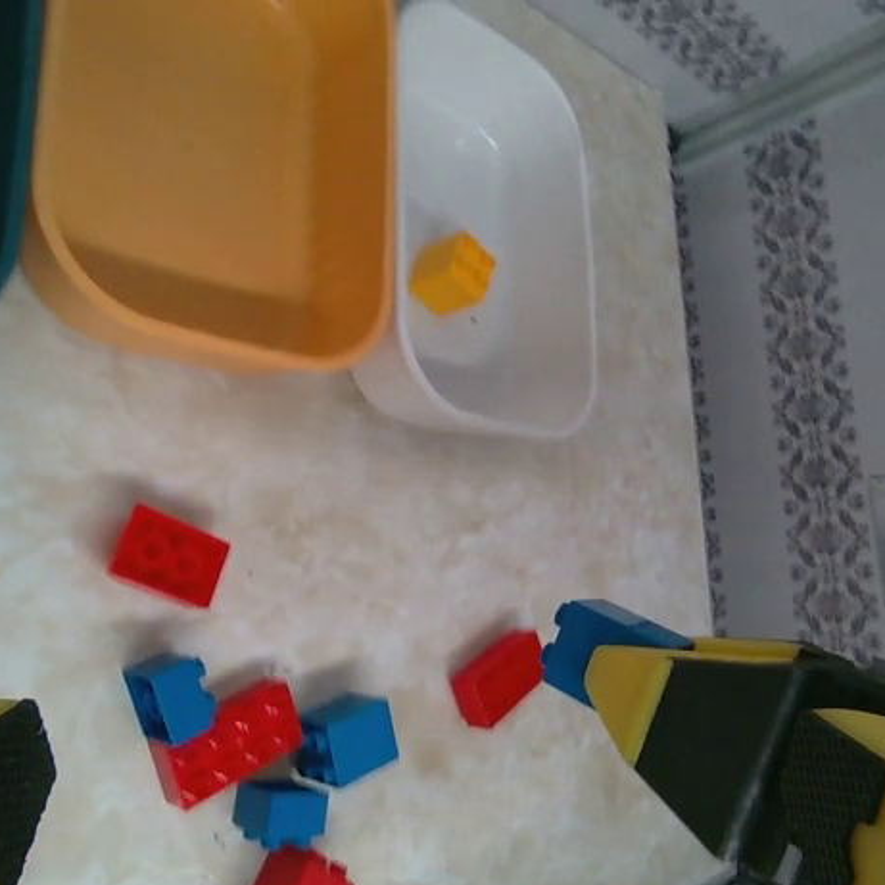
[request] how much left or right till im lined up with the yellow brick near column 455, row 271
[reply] 2.2 cm right, approximately.
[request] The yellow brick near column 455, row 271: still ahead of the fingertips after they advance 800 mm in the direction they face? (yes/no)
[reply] no
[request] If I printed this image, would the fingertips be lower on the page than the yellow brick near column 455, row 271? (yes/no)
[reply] Yes.
